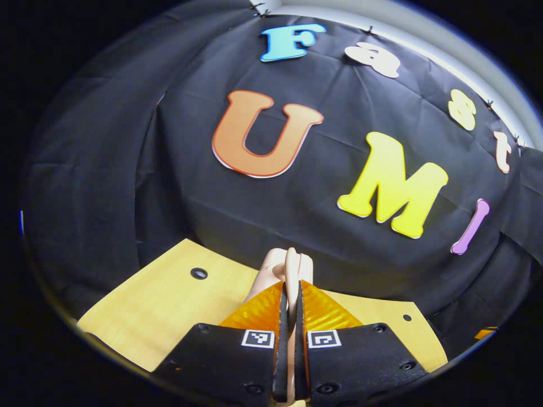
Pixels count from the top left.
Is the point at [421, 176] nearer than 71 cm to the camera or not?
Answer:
Yes
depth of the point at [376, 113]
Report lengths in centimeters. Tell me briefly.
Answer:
Close to 41 cm.
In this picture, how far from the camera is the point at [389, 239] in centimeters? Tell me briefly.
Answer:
47 cm, roughly.
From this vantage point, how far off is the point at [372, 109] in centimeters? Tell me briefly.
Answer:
41 cm, roughly.
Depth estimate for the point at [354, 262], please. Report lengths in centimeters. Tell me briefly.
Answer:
Somewhere near 51 cm.
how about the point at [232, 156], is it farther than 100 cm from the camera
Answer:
No
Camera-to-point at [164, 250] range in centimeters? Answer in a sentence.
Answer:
I'd say 65 cm.
